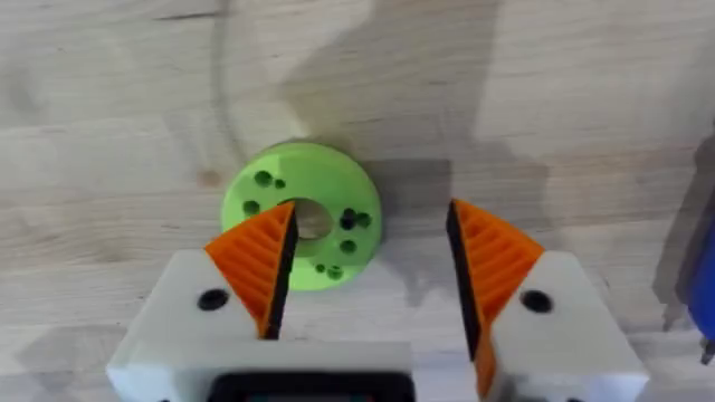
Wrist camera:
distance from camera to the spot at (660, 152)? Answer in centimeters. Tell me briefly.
Approximately 22.2 centimetres.

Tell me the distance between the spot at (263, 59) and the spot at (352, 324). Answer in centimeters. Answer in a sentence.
I'd say 17.8 centimetres.

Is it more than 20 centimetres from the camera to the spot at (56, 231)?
Yep

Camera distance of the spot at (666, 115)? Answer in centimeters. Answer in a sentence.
It's 21.4 centimetres away.

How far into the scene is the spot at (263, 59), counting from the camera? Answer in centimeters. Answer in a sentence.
Its depth is about 20.9 centimetres.

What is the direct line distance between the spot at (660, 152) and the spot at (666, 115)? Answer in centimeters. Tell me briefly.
roughly 2.0 centimetres

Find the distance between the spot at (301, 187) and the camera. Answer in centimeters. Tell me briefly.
Approximately 21.5 centimetres.

